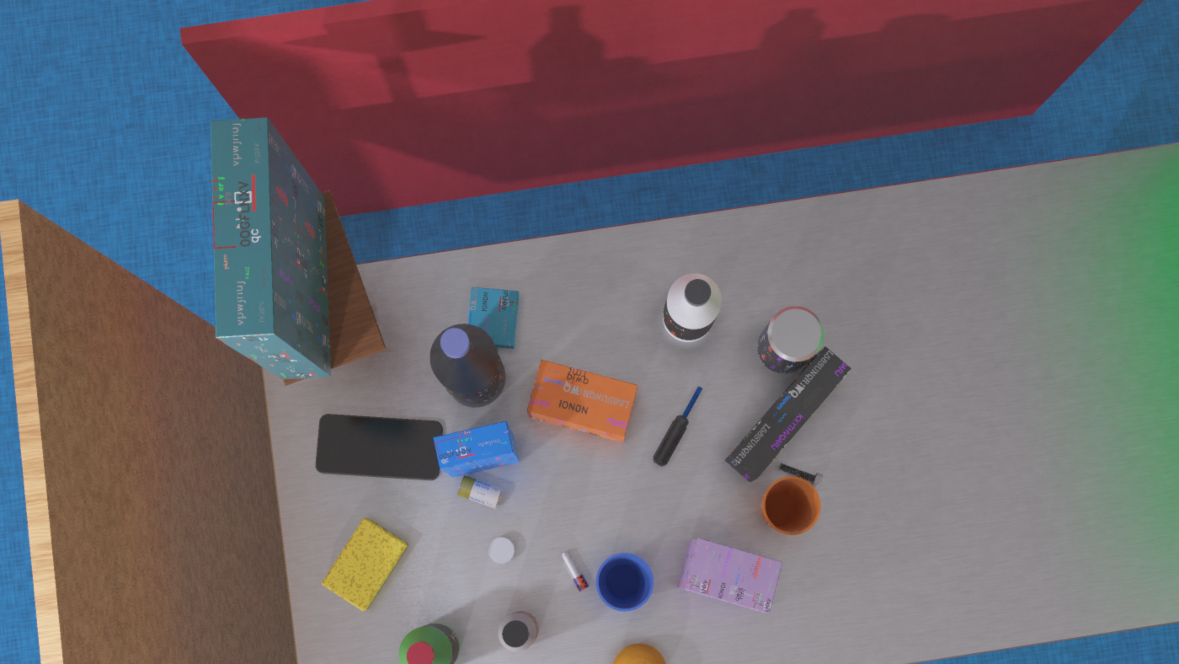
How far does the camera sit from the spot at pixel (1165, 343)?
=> Maybe 6.3 feet.
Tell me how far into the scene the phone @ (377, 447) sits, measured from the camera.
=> It's roughly 6.2 feet from the lens.
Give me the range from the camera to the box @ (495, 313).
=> Approximately 6.2 feet.
